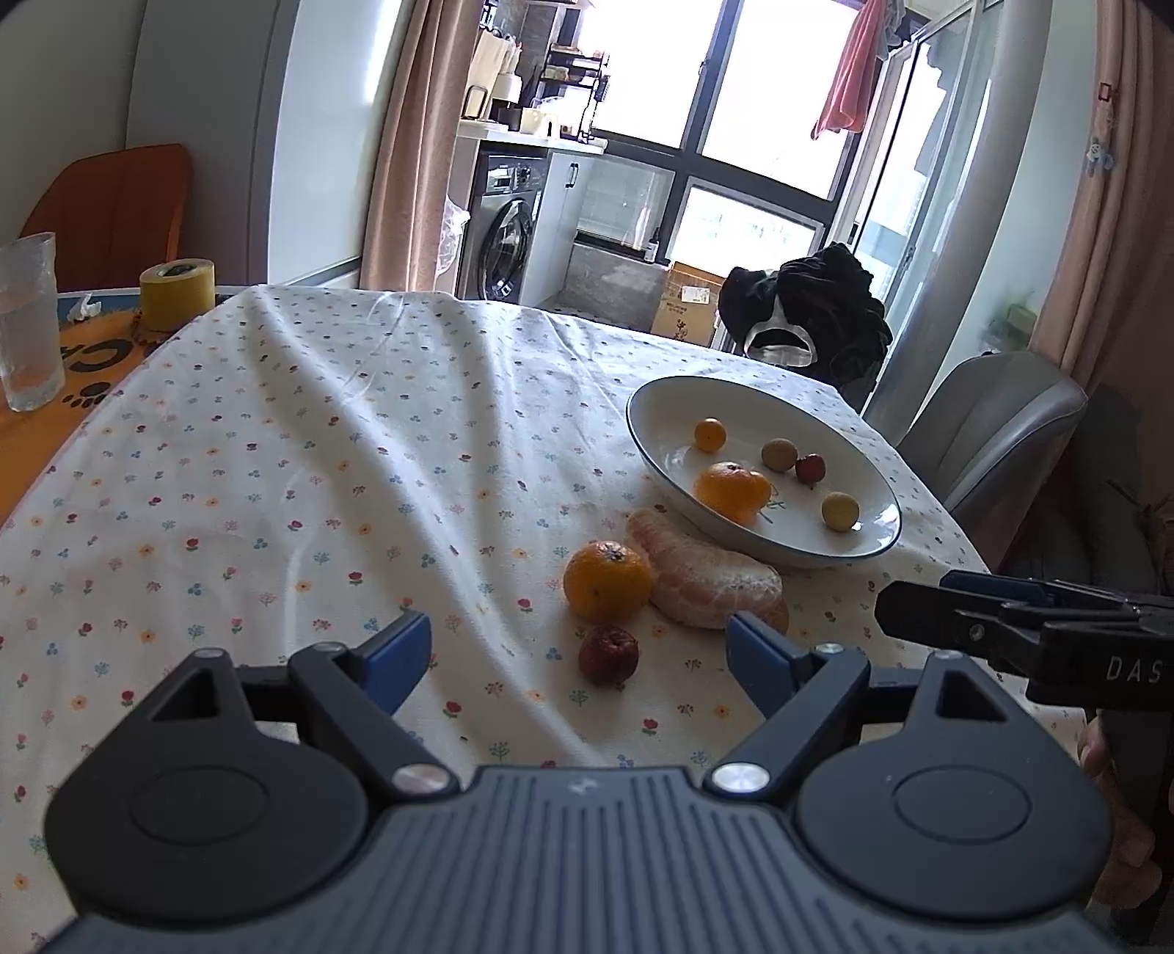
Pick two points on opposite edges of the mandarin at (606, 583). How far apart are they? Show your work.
Physical span ≈ 4.2 cm
Opposite edges: (563, 583), (654, 583)
Span in pixels = 654 - 563 = 91 px
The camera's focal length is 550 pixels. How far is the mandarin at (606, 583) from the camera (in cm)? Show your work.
Depth = focal length * physical span / span in pixels = 550 * 4.2 / 91 = 25.4 cm
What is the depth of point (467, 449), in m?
0.340
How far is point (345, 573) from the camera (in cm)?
23.9
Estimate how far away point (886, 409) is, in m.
1.289
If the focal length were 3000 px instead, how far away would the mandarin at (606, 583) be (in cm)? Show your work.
Depth = focal length * physical span / span in pixels = 3000 * 4.2 / 91 = 138.5 cm
